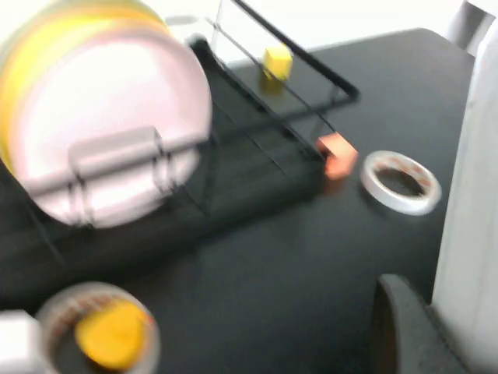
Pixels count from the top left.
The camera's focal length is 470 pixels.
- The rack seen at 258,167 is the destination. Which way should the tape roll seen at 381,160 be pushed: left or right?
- left
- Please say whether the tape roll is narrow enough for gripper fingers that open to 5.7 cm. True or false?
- false
